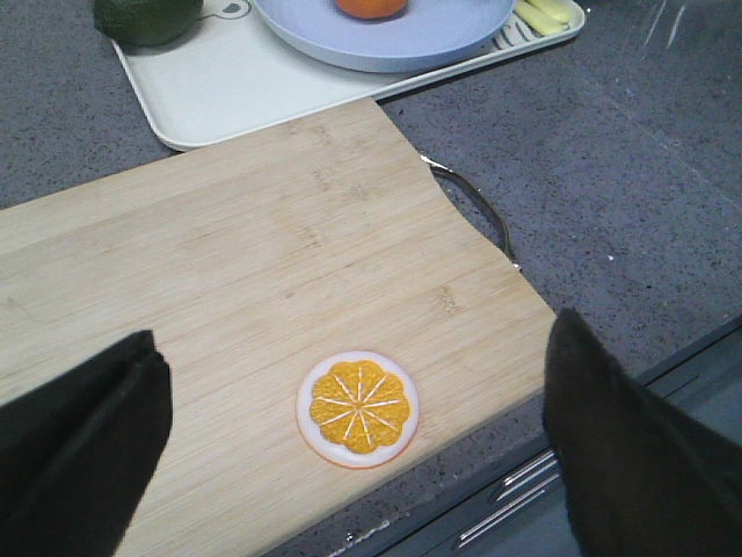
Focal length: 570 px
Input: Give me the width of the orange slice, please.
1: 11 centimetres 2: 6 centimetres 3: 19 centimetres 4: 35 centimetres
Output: 2: 6 centimetres
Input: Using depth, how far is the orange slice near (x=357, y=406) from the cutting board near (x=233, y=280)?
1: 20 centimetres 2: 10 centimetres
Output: 2: 10 centimetres
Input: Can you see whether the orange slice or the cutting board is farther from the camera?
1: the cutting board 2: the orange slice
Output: 1: the cutting board
